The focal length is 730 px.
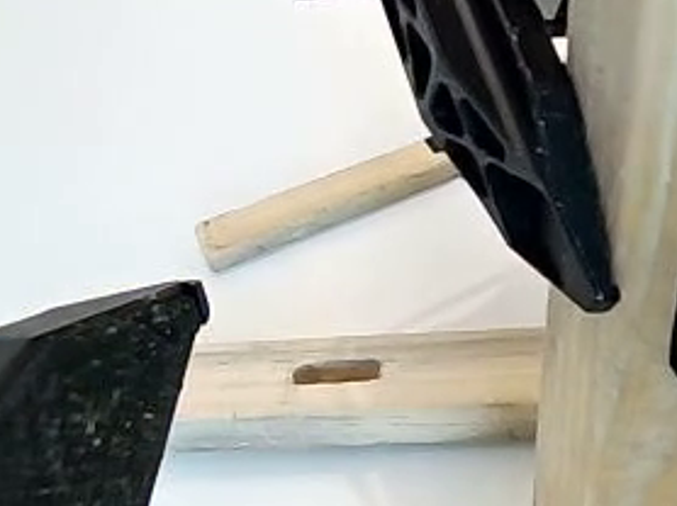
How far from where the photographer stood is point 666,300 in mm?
105

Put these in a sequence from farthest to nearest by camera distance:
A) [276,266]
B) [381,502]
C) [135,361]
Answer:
1. [276,266]
2. [381,502]
3. [135,361]

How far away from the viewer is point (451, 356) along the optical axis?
235 mm

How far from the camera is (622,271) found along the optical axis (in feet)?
0.34

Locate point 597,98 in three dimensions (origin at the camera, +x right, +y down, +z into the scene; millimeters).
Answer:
(37, -22, 101)

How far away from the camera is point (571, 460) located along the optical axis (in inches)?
5.07

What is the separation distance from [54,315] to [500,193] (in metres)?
0.07

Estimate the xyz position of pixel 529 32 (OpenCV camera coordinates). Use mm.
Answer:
(30, -34, 111)

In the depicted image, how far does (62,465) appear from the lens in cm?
7.4

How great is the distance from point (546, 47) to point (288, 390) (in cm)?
15.2

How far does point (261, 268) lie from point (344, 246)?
3.4 centimetres

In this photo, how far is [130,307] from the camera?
3.46 inches

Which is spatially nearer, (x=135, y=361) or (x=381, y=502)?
(x=135, y=361)

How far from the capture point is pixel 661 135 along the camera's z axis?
9.5 cm

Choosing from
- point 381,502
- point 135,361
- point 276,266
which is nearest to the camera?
point 135,361

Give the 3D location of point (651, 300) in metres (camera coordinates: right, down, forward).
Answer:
(0.047, 0.007, 0.105)

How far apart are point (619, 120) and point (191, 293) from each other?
0.06 m

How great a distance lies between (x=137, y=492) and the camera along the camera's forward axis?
0.283ft

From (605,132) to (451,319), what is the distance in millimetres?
171

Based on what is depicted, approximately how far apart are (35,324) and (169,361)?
0.059 ft

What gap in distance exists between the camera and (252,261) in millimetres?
306
